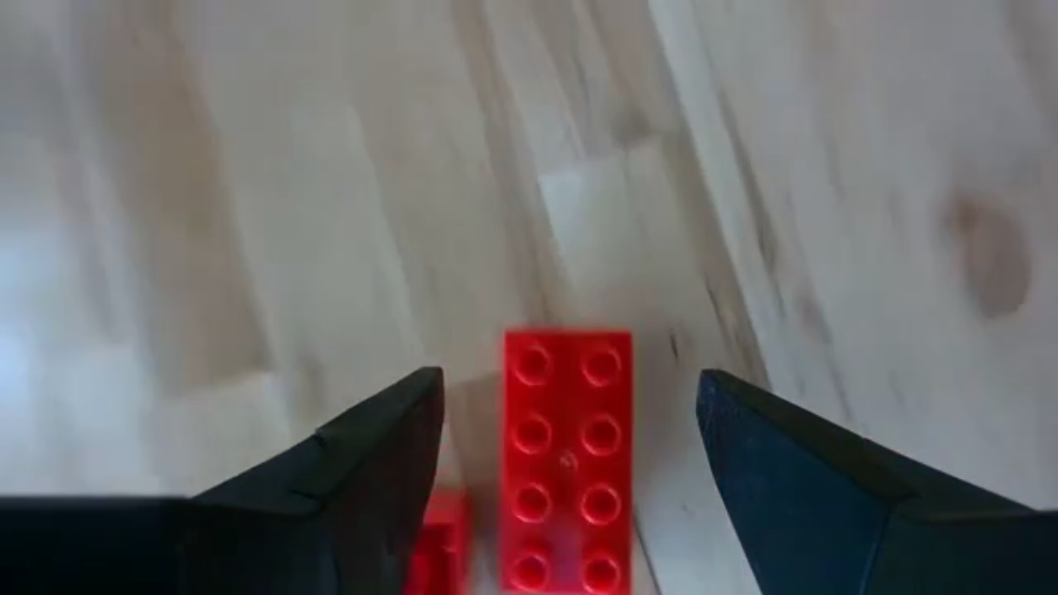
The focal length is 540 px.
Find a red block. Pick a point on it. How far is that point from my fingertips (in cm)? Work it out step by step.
Where the fingertips would meet: pixel (582, 396), depth ≈ 11.0 cm
Red block: pixel (567, 366), depth ≈ 12.4 cm
Forward = object depth − fingertip depth = 12.4 − 11.0 = 1.4 cm
Right of the fingertips ≈ -0.2 cm
Down from the fingertips ≈ -0.4 cm
Total distance = √(forward² + right² + down²) = √(1.4² + (-0.2)² + (-0.4)²) = 1.5 cm
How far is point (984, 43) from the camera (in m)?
0.140
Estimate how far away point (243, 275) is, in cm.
15.3
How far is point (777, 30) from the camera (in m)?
0.144
